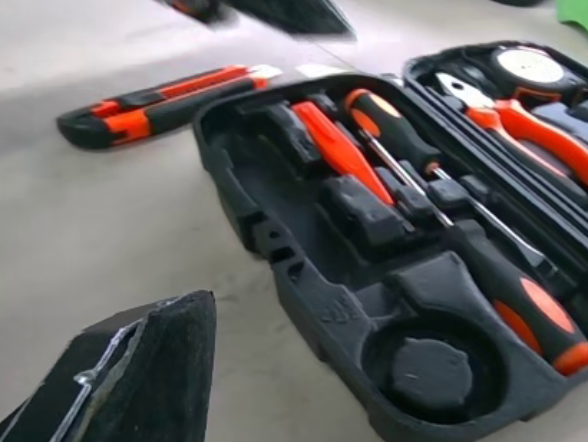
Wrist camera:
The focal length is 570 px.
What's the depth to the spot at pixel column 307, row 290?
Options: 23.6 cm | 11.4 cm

23.6 cm

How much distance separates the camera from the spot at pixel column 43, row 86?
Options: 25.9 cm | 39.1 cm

39.1 cm

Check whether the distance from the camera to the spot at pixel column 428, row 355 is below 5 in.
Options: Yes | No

No

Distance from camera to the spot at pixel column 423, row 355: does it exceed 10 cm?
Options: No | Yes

Yes

